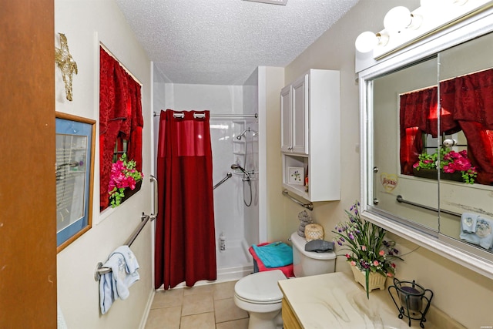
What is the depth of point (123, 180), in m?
1.43
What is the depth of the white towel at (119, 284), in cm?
127.1
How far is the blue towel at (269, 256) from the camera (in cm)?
233.1
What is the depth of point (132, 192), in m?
1.63
